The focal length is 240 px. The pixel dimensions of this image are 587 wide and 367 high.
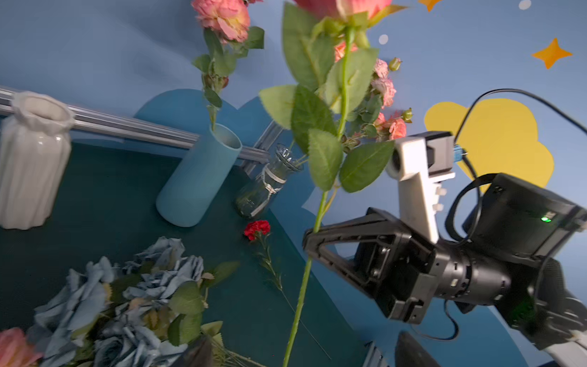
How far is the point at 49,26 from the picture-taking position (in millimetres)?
380

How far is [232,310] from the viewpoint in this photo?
1.504ft

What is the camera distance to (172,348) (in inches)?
10.66

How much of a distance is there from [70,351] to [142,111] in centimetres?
44.3

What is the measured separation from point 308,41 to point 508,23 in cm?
62.0

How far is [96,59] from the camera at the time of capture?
437 millimetres

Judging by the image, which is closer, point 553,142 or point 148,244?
point 148,244

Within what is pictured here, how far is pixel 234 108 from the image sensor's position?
2.295 ft

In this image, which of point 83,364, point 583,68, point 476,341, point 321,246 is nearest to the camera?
point 321,246

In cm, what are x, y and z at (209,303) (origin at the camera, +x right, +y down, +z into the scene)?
(-15.5, 21.1, 43.8)

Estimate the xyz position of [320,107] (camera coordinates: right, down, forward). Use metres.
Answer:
(0.021, -0.053, 0.185)

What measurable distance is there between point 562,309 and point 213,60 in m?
0.489

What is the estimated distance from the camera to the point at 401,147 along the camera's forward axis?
190mm

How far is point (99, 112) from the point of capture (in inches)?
18.44

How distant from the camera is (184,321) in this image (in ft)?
0.856

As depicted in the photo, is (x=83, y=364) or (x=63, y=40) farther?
(x=63, y=40)

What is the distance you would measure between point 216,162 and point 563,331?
1.587 ft

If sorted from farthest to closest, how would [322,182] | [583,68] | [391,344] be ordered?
1. [391,344]
2. [583,68]
3. [322,182]

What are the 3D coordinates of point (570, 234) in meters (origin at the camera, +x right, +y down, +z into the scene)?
(0.224, 0.038, 0.179)

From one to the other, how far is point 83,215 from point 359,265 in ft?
1.454

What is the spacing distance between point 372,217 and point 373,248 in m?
0.026

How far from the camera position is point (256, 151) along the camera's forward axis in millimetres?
813

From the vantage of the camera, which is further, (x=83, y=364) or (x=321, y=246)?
(x=83, y=364)
